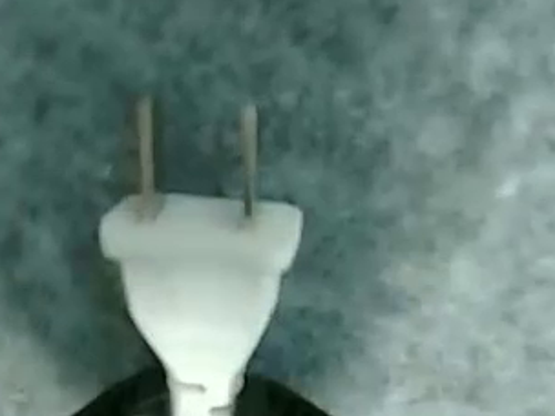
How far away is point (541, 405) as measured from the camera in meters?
0.13

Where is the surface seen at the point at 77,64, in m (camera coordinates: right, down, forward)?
(-0.027, -0.020, 0.113)

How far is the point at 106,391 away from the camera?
0.12 metres

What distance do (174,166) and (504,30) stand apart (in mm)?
49

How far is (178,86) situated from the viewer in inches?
4.48

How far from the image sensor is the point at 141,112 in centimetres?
11.5

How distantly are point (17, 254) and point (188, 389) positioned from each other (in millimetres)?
33

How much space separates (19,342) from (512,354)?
76 millimetres

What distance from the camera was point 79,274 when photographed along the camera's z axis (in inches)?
4.81

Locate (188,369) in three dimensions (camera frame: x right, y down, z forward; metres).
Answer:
(-0.012, 0.022, 0.109)

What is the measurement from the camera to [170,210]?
0.372 ft

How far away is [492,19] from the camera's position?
112 mm

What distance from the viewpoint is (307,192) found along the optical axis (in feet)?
0.39

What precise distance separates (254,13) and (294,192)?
0.03m

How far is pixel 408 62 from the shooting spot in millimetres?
113

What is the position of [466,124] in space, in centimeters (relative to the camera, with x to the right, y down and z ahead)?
(2.6, -1.2, 11.6)
